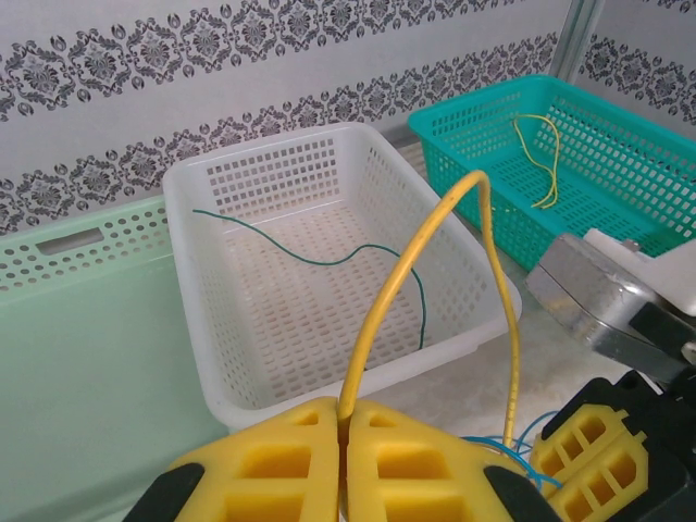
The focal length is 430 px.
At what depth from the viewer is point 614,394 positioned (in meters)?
0.168

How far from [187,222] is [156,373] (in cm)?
15.8

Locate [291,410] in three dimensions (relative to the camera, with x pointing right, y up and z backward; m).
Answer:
(-0.010, -0.029, -0.084)

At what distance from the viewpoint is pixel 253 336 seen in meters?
0.450

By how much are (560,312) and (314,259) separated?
1.320 feet

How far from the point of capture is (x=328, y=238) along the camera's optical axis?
547 mm

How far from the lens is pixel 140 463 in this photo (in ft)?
1.220

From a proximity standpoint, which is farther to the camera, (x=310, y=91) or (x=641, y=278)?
(x=310, y=91)

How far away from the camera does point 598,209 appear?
1.894 ft

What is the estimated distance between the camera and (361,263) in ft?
1.695

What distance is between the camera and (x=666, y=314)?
0.114 metres

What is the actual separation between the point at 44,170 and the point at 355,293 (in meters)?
0.397

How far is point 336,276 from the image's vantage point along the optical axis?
1.652 ft

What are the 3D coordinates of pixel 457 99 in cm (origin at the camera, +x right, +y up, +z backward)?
(16.0, 22.7, -58.6)

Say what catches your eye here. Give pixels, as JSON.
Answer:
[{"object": "yellow cable", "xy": [370, 326]}]

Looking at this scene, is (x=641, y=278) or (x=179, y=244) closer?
(x=641, y=278)

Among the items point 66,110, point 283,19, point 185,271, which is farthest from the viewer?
point 283,19

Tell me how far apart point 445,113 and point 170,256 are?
41.0 centimetres
